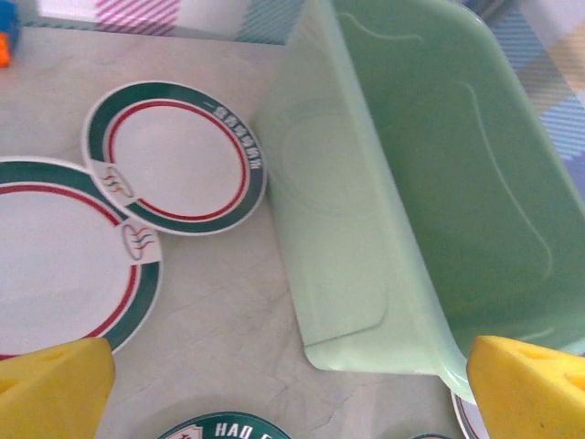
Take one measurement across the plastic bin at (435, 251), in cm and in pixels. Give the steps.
Physical size: about 29.1 cm
Opposite edges: (276, 224), (561, 163)
Size in the image = sqrt((561 - 276)^2 + (224 - 163)^2) = 291 px
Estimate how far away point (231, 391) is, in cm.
31.2
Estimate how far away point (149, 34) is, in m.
0.434
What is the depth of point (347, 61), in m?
0.254
